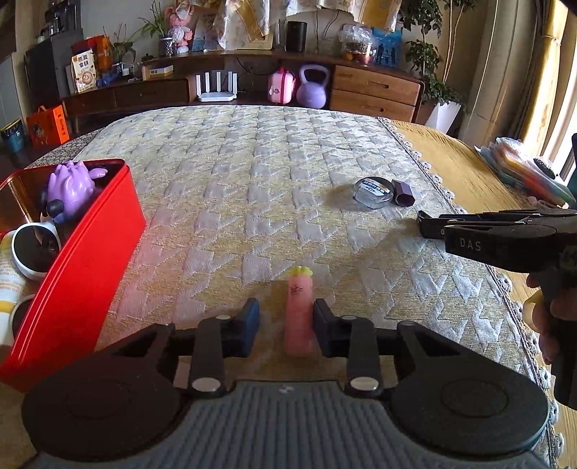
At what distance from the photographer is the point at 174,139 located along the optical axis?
344 mm

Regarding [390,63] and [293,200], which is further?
[390,63]

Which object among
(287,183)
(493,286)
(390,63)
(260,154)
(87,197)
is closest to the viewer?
(87,197)

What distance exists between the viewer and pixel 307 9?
3.804 ft

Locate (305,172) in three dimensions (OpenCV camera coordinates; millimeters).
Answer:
(23, -75, 294)

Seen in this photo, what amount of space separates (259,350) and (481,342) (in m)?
0.164

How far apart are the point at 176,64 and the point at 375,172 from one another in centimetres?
168.1

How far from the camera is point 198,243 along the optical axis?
207mm

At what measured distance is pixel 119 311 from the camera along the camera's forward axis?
15.7 centimetres

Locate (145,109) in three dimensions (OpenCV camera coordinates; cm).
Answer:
(-91.4, -86.0, 144.8)

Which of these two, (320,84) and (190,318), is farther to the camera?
(320,84)

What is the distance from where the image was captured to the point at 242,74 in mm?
1547

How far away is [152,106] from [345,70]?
1.199 m

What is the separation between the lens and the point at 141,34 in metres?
1.322

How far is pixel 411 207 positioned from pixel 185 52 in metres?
1.822

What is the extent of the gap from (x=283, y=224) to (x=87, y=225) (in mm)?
154

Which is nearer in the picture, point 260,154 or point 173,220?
point 173,220

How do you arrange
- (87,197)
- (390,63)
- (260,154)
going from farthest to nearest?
1. (390,63)
2. (260,154)
3. (87,197)

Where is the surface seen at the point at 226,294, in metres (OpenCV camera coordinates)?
(-0.040, 0.036, 0.176)

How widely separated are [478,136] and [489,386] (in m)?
1.825

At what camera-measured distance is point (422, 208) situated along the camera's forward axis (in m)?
0.266

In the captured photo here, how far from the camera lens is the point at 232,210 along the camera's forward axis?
0.239 metres

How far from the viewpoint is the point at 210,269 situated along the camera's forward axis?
0.623ft
